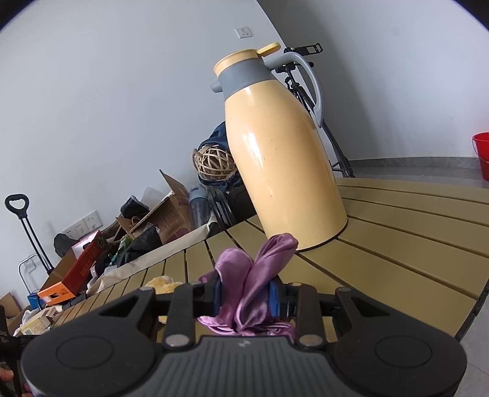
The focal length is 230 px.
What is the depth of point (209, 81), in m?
1.06
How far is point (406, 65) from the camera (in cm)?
122.6
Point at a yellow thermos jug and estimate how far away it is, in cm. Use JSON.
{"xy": [281, 152], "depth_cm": 29.1}
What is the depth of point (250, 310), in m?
0.12
